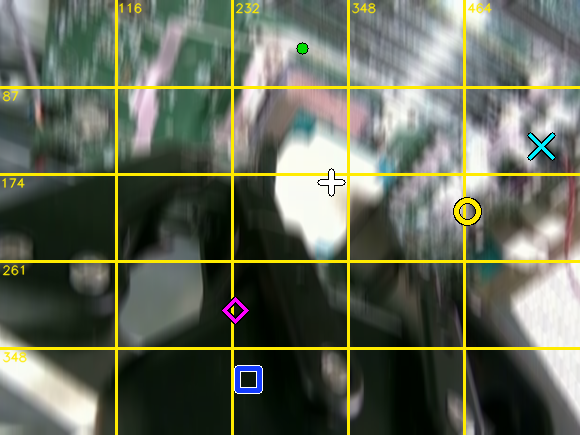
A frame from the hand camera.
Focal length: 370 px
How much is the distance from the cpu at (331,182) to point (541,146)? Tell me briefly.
Somewhere around 15.0 centimetres.
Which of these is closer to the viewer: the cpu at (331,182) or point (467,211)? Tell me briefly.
The nearer one is the cpu at (331,182).
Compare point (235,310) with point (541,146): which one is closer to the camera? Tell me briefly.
Point (235,310), by the look of it.
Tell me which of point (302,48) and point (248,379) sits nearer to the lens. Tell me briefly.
I'd say point (248,379).
